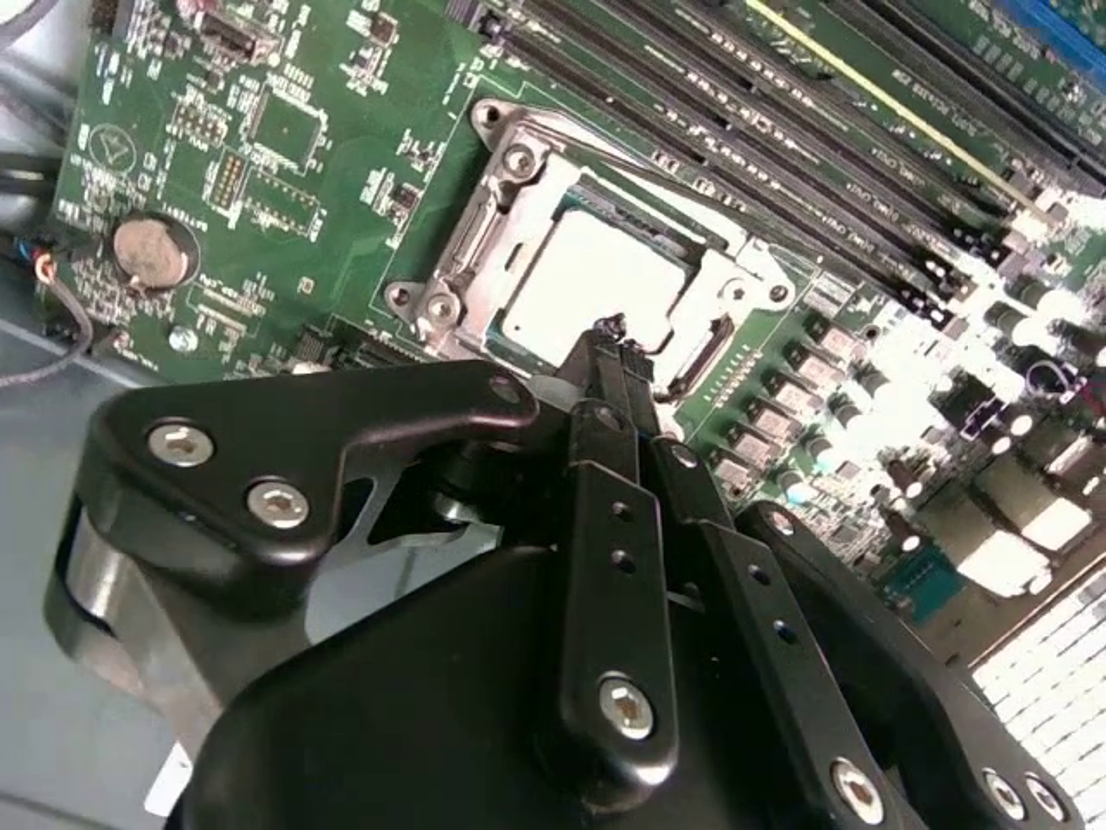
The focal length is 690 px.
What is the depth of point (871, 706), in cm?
9.3
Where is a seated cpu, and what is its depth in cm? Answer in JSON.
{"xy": [598, 277], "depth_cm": 18.8}
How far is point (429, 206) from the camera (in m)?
0.188
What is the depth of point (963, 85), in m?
0.166
